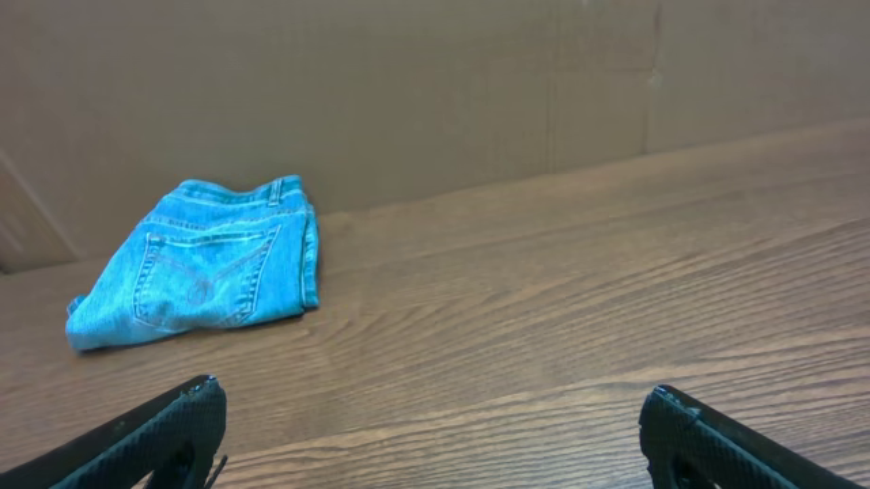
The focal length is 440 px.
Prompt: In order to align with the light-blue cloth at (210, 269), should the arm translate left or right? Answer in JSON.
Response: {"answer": "left"}

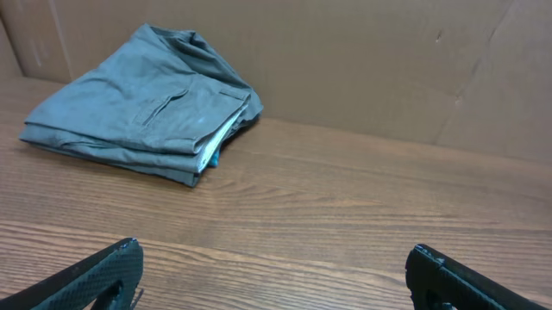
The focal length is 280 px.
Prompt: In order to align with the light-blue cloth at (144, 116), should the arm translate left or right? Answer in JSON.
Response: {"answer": "left"}

